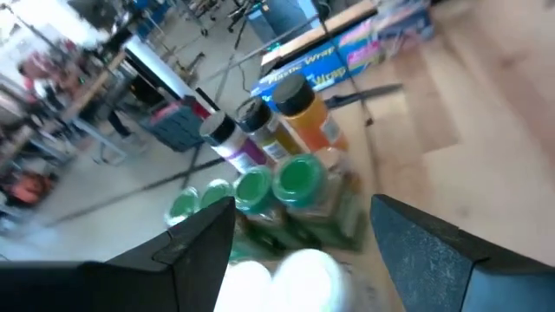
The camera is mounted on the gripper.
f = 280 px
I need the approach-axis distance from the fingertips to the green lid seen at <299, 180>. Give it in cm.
Approx. 10.0 centimeters.
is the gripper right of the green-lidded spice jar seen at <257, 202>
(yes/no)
yes
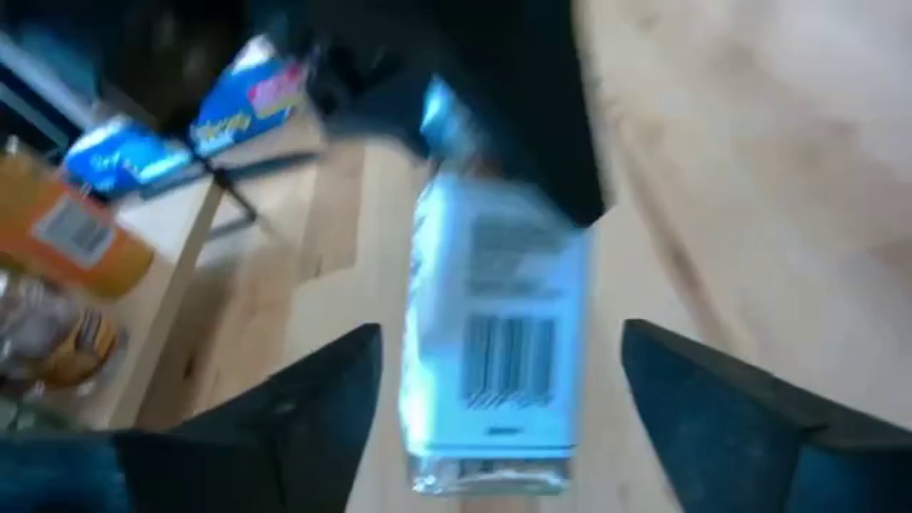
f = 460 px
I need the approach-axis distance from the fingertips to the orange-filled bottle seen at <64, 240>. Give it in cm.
Approx. 13.9 centimeters.
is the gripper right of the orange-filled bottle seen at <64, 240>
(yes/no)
yes
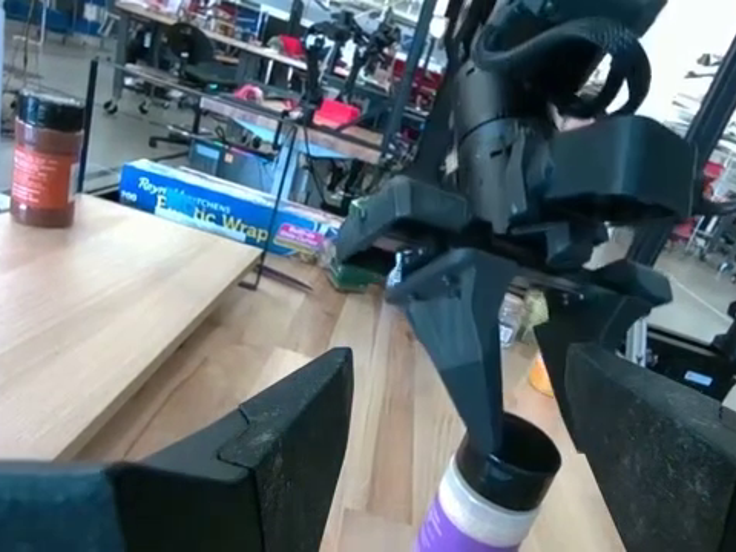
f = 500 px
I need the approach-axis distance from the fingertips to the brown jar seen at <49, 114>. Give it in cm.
Approx. 30.3 centimeters.
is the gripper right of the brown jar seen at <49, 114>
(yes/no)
yes
